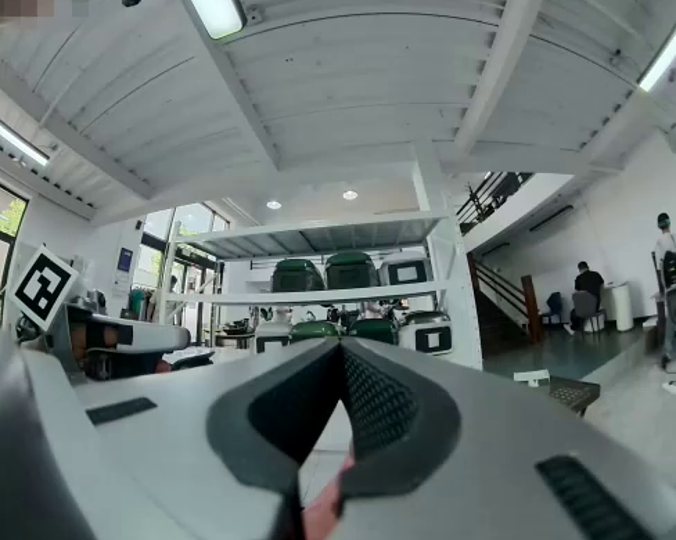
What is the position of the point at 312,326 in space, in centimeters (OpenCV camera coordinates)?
(-15.2, 33.6, 124.7)

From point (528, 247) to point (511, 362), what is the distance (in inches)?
116.18

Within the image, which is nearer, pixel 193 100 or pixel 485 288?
pixel 193 100

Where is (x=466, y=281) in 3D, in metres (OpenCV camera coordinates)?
(0.701, 0.081, 1.048)

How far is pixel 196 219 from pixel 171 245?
425.4cm

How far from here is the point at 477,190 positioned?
4.502 metres

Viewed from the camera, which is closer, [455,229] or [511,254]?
[455,229]

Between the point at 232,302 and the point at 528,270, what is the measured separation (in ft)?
19.100

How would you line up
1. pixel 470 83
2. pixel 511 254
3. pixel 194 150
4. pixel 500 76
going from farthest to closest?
pixel 511 254
pixel 194 150
pixel 470 83
pixel 500 76

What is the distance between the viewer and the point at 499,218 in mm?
3680

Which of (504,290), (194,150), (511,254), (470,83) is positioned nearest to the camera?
(470,83)

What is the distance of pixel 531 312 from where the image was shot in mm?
3006

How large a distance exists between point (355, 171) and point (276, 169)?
0.802 m

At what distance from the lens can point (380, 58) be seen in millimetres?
976

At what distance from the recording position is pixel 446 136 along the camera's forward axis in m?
1.697

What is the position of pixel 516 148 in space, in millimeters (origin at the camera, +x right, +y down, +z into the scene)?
(2044, -1309, 1672)

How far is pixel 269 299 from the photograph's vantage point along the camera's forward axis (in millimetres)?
1166

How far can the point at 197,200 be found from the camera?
7.056 ft

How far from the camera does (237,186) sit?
6.729 feet

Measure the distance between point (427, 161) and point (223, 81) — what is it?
1.823 meters

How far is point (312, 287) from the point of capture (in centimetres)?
135.8

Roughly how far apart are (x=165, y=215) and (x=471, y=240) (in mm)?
8044
